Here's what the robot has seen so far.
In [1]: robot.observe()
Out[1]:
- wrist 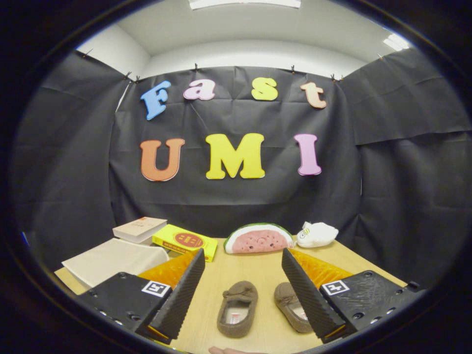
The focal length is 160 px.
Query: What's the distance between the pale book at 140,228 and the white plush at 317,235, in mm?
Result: 785
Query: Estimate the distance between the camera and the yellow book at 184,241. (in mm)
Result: 574
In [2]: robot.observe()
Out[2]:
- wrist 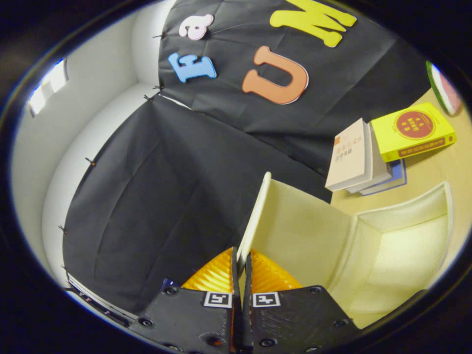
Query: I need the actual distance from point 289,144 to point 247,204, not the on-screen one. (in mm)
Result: 496
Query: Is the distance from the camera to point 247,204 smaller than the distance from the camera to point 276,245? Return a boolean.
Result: False
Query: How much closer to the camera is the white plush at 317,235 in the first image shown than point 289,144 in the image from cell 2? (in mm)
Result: 353
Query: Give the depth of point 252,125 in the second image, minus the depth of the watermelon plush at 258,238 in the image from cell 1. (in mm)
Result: 361
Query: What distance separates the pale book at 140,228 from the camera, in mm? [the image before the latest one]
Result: 582
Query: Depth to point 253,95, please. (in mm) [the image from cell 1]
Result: 1005
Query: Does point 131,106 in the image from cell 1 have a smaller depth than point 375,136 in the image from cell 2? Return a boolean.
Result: False
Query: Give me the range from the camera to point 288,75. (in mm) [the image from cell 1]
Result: 1018
